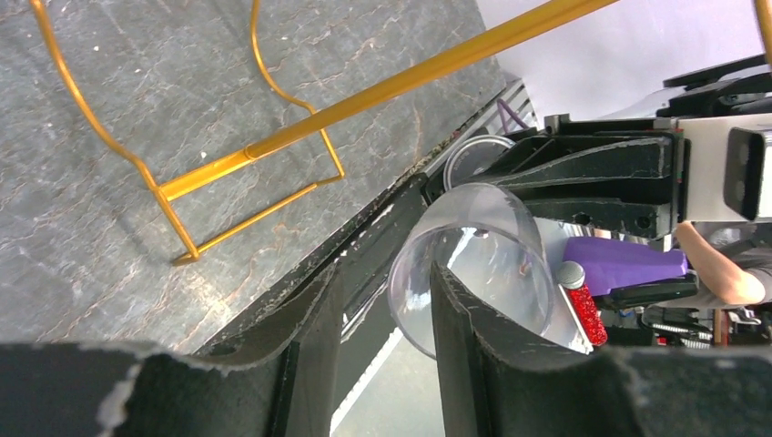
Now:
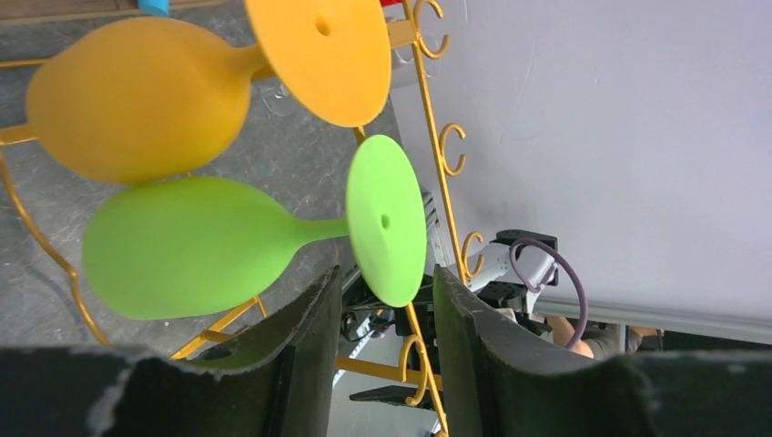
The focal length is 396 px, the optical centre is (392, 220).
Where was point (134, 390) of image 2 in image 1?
on the gripper
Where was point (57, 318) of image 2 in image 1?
[45, 108]
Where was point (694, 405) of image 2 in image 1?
on the gripper
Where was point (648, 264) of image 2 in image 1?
out of view
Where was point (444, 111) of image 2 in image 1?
out of view
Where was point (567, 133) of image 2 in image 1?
out of view
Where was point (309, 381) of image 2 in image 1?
on the gripper
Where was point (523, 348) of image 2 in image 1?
on the gripper
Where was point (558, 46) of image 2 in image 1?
out of view
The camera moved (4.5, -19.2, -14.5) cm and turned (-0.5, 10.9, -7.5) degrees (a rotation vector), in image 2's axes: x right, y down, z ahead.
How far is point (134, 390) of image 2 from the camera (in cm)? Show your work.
Same point in image 1: it moves with the camera, so can't triangulate
Depth ≈ 3.2 cm
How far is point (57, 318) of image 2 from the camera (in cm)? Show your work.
Same point in image 1: (45, 108)
Lens distortion: small
Corrected for the turn = (45, 108) rotated by (0.5, -10.9, 7.5) degrees = (-94, 19)
Parallax in y = 19 − 318 = -299 px
Pixels from centre = 19 − 220 = -201 px
Depth = (focal length × move down − pixels from centre × move ahead) ÷ parallax = (396 × (-19.2) − (-201) × (-14.5)) ÷ (-299) = (-7603.2 − 2914.5) ÷ (-299) = -10517.7 ÷ (-299) = 35.2 cm
